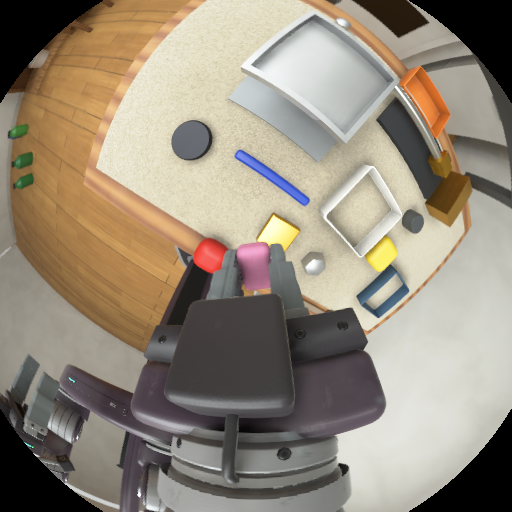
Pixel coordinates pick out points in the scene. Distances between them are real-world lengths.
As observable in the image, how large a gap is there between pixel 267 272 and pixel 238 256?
28 mm

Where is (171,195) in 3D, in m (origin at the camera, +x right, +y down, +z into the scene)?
(-0.153, -0.110, 0.288)

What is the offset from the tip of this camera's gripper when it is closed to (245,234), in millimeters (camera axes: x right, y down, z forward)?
(-19, -43, 173)

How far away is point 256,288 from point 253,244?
0.136 ft

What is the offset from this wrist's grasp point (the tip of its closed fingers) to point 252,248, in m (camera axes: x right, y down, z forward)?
(-0.002, -0.009, -0.018)

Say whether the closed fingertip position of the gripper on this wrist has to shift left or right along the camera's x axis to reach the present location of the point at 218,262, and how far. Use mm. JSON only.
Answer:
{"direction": "left", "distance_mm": 67}

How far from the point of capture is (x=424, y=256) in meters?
0.355

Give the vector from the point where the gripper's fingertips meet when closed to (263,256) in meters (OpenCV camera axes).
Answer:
(0.006, -0.003, -0.018)

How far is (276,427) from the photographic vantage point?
0.035 m

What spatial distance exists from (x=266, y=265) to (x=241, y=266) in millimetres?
21

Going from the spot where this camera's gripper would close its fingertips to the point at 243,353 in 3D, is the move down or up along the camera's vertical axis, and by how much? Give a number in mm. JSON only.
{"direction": "down", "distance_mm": 20}

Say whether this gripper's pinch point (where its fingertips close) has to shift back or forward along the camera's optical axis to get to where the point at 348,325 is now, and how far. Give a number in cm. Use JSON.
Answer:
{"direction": "back", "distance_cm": 9.7}

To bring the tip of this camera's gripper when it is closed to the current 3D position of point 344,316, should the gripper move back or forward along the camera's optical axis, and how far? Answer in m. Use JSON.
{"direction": "back", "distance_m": 0.093}

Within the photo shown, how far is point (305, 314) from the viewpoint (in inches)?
3.18

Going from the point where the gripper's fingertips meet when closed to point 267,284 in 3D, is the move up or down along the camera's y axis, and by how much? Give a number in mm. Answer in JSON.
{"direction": "down", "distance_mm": 22}

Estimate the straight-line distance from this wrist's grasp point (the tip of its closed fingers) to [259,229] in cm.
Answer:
17.5

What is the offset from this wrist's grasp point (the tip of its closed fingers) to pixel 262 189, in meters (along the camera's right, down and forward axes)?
(0.011, -0.115, 0.128)

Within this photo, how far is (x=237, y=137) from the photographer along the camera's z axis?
0.240 metres

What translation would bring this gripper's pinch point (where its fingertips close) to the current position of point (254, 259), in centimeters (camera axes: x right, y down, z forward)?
(-0.1, -0.1, -1.6)

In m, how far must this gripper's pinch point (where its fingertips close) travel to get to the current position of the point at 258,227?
0.174
